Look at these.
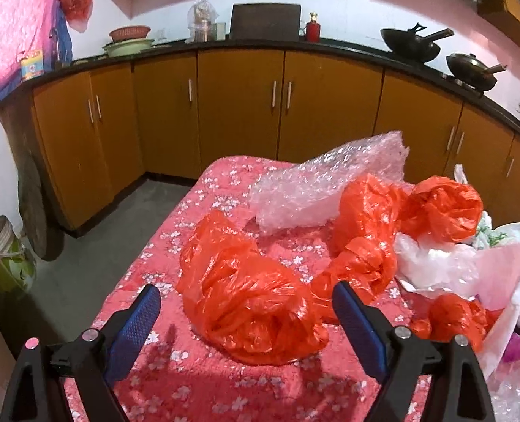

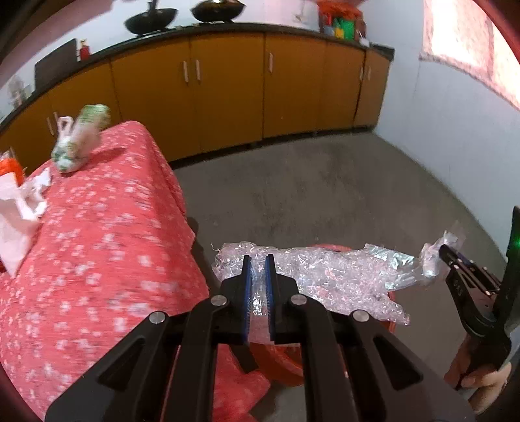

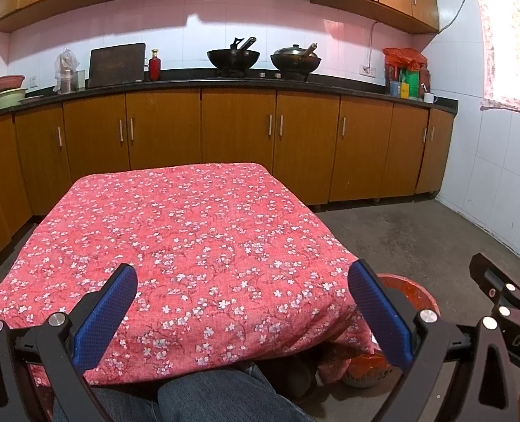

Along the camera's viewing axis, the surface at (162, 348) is 23.0 cm out.
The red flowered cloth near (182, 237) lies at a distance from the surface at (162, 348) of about 19.5 cm.
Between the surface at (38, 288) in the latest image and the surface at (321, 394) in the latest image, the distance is 72.8 cm.
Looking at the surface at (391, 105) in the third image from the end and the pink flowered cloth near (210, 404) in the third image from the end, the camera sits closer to the pink flowered cloth near (210, 404) in the third image from the end.
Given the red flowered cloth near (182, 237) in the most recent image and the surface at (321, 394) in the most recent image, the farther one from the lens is the surface at (321, 394) in the most recent image.
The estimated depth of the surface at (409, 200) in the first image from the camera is 20.1 cm.
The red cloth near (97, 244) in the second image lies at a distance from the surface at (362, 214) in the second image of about 94.6 cm.
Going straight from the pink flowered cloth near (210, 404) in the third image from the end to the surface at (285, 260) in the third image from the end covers 14.6 cm.
